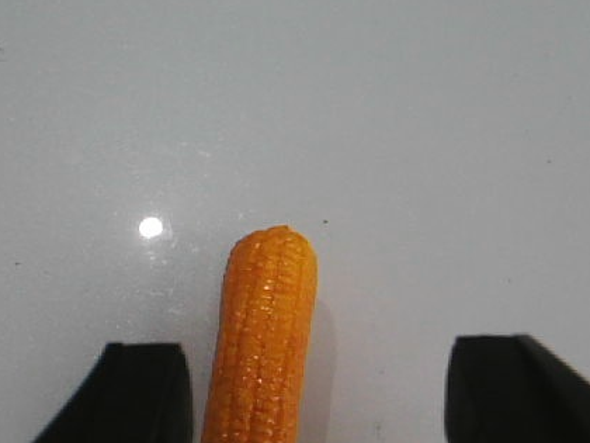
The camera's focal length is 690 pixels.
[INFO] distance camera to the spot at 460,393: 106 mm.
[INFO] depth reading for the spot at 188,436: 114 mm.
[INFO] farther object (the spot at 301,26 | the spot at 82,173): The spot at 301,26.
